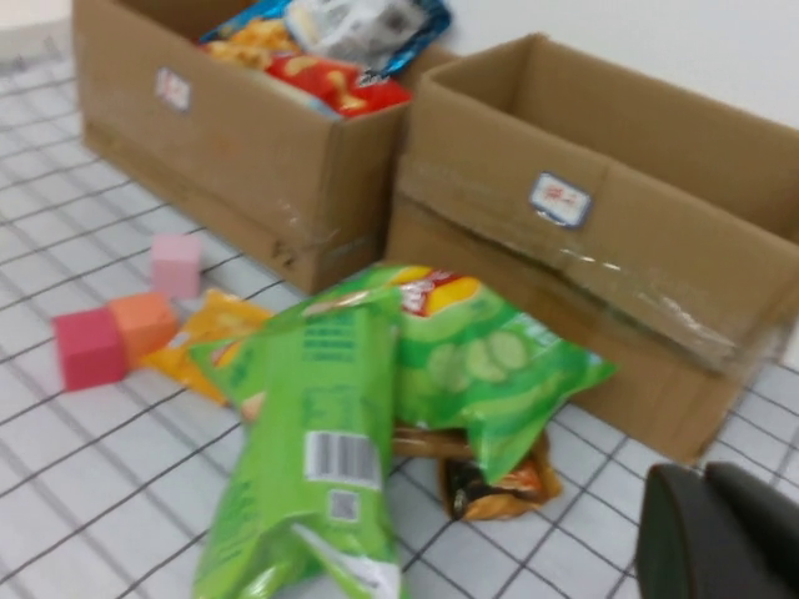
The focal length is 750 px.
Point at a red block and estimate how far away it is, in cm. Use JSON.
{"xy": [90, 343], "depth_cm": 47.6}
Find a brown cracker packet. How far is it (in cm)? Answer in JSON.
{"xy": [531, 486], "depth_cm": 45.2}
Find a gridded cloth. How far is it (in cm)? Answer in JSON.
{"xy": [115, 471], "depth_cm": 44.1}
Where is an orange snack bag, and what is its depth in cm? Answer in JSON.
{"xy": [226, 317], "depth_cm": 52.2}
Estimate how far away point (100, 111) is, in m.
0.666
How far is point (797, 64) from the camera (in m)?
0.544
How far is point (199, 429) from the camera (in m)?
0.474
